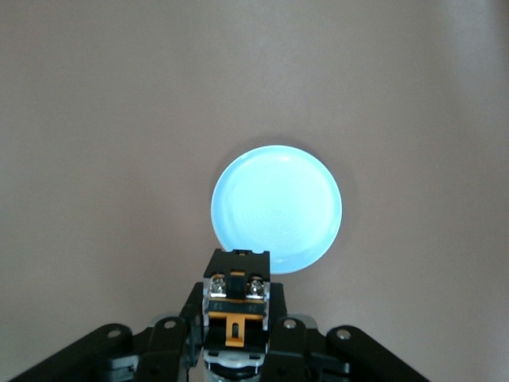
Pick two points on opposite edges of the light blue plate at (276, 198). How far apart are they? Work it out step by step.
Real span ≈ 18.4 cm
Edge pixels: (220, 177), (335, 236)
Span in the image = √((335 − 220)² + (236 − 177)²) = 129 px
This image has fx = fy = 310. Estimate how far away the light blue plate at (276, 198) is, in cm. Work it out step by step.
Distance = focal length × real span / span in the image = 310 × 18.4 / 129 = 44.2 cm
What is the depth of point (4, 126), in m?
0.457
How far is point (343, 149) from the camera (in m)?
0.442
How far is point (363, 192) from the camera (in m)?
0.449
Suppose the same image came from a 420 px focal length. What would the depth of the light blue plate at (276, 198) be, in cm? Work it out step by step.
Distance = focal length × real span / span in the image = 420 × 18.4 / 129 = 59.9 cm
